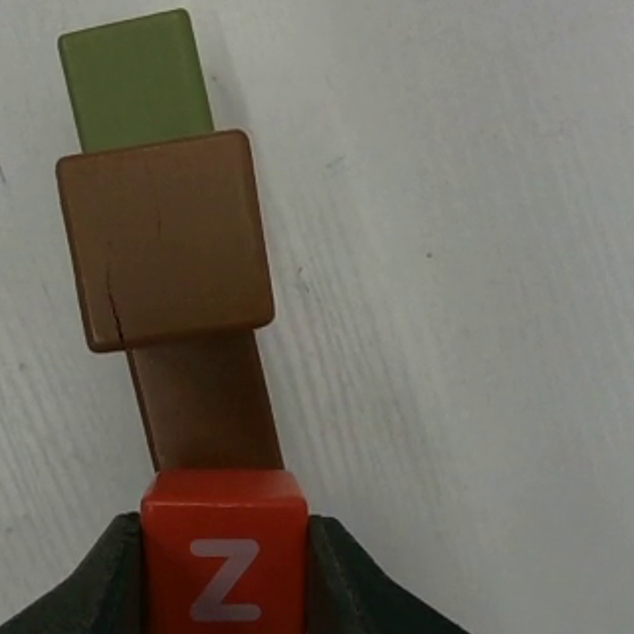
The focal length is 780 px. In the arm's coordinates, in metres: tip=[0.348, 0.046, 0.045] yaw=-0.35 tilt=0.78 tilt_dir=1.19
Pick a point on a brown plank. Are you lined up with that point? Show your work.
Brown plank: at (207, 407)
Spot straight below the gripper: (232, 514)
Error right in the picture ≈ -0.006 m
Error up in the picture ≈ 0.018 m
Picture right, in the arm's axes = (cos(yaw), sin(yaw)) = (cos(-0.35), sin(-0.35)) = (0.939, -0.343)
Picture up, in the arm's axes = (-sin(yaw), cos(yaw)) = (0.343, 0.939)
Move = error right × picture right + error up × picture up = -0.006 × (0.939, -0.343) + 0.018 × (0.343, 0.939) = (0.001, 0.019) m
Target = tip + move = (0.348, 0.046) + (0.001, 0.019) = (0.349, 0.065) m
Distance to move = √(0.001² + 0.019²) = 0.019 m
Lined up (within 0.02 m)? 0.019 < 0.02, so yes
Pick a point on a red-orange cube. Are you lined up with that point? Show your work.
Red-orange cube: at (224, 567)
Spot straight below the gripper: (232, 514)
Error right in the picture ≈ -0.002 m
Error up in the picture ≈ -0.006 m
Picture right, in the arm's axes = (cos(yaw), sin(yaw)) = (cos(-0.35), sin(-0.35)) = (0.939, -0.343)
Picture up, in the arm's axes = (-sin(yaw), cos(yaw)) = (0.343, 0.939)
Move = error right × picture right + error up × picture up = -0.002 × (0.939, -0.343) + (-0.006) × (0.343, 0.939) = (-0.004, -0.005) m
Target = tip + move = (0.348, 0.046) + (-0.004, -0.005) = (0.344, 0.041) m
Distance to move = √((-0.004)² + (-0.005)²) = 0.006 m
Lined up (within 0.02 m)? 0.006 < 0.02, so yes
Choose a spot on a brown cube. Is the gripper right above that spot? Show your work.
Brown cube: at (167, 240)
Spot straight below the gripper: (232, 514)
Error right in the picture ≈ -0.011 m
Error up in the picture ≈ 0.047 m
Picture right, in the arm's axes = (cos(yaw), sin(yaw)) = (cos(-0.35), sin(-0.35)) = (0.939, -0.343)
Picture up, in the arm's axes = (-sin(yaw), cos(yaw)) = (0.343, 0.939)
Move = error right × picture right + error up × picture up = -0.011 × (0.939, -0.343) + 0.047 × (0.343, 0.939) = (0.006, 0.048) m
Target = tip + move = (0.348, 0.046) + (0.006, 0.048) = (0.354, 0.094) m
Distance to move = √(0.006² + 0.048²) = 0.048 m
Lined up (within 0.02 m)? 0.048 ≥ 0.02, so no
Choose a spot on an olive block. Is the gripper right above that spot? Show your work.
Olive block: at (133, 74)
Spot straight below the gripper: (232, 514)
Error right in the picture ≈ -0.021 m
Error up in the picture ≈ 0.090 m
Picture right, in the arm's axes = (cos(yaw), sin(yaw)) = (cos(-0.35), sin(-0.35)) = (0.939, -0.343)
Picture up, in the arm's axes = (-sin(yaw), cos(yaw)) = (0.343, 0.939)
Move = error right × picture right + error up × picture up = -0.021 × (0.939, -0.343) + 0.090 × (0.343, 0.939) = (0.011, 0.092) m
Target = tip + move = (0.348, 0.046) + (0.011, 0.092) = (0.359, 0.138) m
Distance to move = √(0.011² + 0.092²) = 0.093 m
Lined up (within 0.02 m)? 0.093 ≥ 0.02, so no
